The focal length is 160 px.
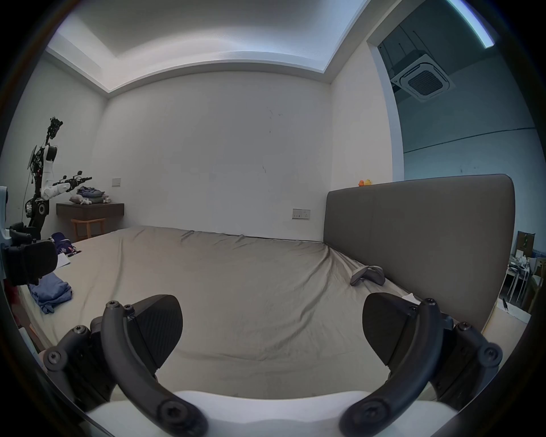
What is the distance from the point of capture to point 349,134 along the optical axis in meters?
1.159

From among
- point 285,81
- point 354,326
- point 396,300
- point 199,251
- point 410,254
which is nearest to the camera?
point 396,300

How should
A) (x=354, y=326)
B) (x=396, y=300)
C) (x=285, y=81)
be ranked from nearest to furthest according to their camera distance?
(x=396, y=300), (x=354, y=326), (x=285, y=81)

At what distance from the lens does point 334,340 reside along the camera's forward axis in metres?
0.324

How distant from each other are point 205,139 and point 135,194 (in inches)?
39.23

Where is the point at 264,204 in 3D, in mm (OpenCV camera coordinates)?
(-79, -130, 1509)

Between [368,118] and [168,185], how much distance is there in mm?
1858

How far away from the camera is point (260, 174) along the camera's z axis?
147.7cm

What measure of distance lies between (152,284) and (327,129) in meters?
1.883

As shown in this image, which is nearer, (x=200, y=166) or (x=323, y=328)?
(x=323, y=328)

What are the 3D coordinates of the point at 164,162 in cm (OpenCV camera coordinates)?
(-112.2, -58.3, 135.6)

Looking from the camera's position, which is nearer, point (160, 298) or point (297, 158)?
point (160, 298)

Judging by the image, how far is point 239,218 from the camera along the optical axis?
1.497 meters

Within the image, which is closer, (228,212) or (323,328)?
(323,328)

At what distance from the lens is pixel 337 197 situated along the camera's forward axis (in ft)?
4.269

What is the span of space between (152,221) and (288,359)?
1755mm

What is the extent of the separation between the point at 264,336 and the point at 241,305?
0.158 metres

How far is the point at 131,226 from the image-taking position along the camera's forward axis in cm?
137.4

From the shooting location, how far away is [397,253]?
598 mm

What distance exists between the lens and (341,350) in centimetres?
28.6

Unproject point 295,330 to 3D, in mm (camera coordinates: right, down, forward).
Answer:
(62, 306, 373)

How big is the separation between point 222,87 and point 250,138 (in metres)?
0.747

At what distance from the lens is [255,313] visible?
0.441m
